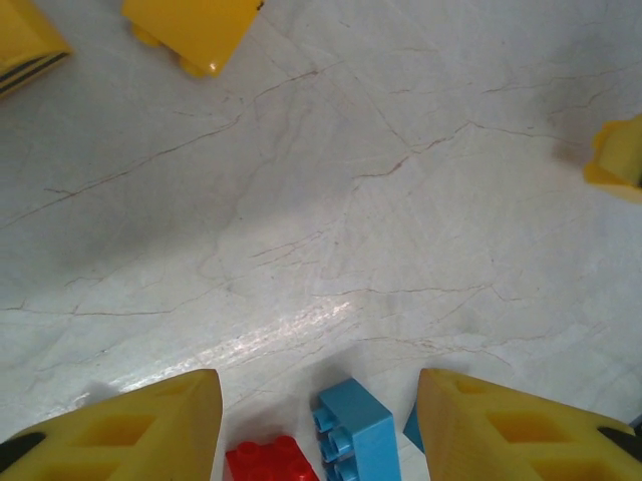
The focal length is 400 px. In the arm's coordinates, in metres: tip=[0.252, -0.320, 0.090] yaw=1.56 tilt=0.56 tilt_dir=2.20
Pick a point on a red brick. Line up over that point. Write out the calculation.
Red brick: at (269, 461)
Where the gripper would land: (238, 310)
Offset right in the picture ≈ 0.007 m
Offset up in the picture ≈ -0.060 m
Picture right, in the arm's axes = (cos(yaw), sin(yaw)) = (cos(1.56), sin(1.56)) = (0.011, 1.000)
Picture up, in the arm's axes = (-sin(yaw), cos(yaw)) = (-1.000, 0.011)
Move = offset right * picture right + offset up * picture up = 0.007 * (0.011, 1.000) + (-0.060) * (-1.000, 0.011) = (0.060, 0.006) m
New position = tip + move = (0.252, -0.320) + (0.060, 0.006) = (0.312, -0.314) m
Distance to move = sqrt(0.060^2 + 0.006^2) = 0.060 m
Lined up before the move (within 0.02 m)? 0.060 >= 0.02, so no
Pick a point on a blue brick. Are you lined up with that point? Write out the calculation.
Blue brick: at (351, 431)
Where the gripper would land: (238, 310)
Offset right in the picture ≈ 0.034 m
Offset up in the picture ≈ -0.046 m
Picture right, in the arm's axes = (cos(yaw), sin(yaw)) = (cos(1.56), sin(1.56)) = (0.011, 1.000)
Picture up, in the arm's axes = (-sin(yaw), cos(yaw)) = (-1.000, 0.011)
Move = offset right * picture right + offset up * picture up = 0.034 * (0.011, 1.000) + (-0.046) * (-1.000, 0.011) = (0.046, 0.033) m
New position = tip + move = (0.252, -0.320) + (0.046, 0.033) = (0.298, -0.287) m
Distance to move = sqrt(0.046^2 + 0.033^2) = 0.057 m
Lined up (within 0.02 m)? 0.057 >= 0.02, so no
